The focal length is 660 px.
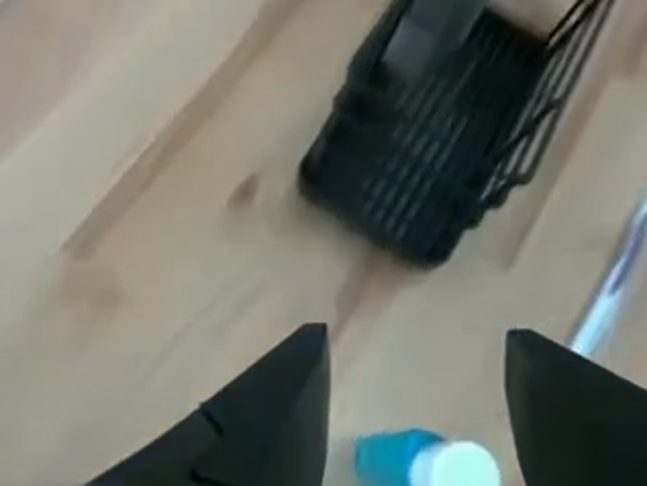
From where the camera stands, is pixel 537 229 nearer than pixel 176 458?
No

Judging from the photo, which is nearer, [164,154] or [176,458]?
[176,458]

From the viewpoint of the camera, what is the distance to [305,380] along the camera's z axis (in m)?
0.084

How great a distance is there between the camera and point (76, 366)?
273mm

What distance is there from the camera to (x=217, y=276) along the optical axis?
296mm

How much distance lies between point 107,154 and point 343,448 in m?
0.168

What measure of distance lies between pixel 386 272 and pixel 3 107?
0.620 feet

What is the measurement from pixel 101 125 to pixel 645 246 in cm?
28.3

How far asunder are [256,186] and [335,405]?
4.21 inches

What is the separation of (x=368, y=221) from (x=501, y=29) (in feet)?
0.472

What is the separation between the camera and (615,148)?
0.364m

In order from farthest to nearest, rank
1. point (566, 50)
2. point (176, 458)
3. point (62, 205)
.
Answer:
point (566, 50), point (62, 205), point (176, 458)

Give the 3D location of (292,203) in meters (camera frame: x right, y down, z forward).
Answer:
(-0.014, -0.019, 0.315)

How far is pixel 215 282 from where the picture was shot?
0.968 ft

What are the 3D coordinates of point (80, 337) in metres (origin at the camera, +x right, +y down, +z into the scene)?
(-0.099, 0.039, 0.277)

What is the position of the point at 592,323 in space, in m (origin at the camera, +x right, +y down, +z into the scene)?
(0.135, 0.040, 0.323)

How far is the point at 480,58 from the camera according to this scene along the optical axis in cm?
35.0

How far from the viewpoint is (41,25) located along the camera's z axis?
0.318 meters

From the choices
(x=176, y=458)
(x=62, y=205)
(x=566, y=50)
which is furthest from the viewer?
(x=566, y=50)

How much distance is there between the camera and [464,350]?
1.010ft

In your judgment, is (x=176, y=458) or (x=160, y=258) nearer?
(x=176, y=458)

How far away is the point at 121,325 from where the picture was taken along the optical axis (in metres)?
0.281

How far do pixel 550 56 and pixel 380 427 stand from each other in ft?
0.746
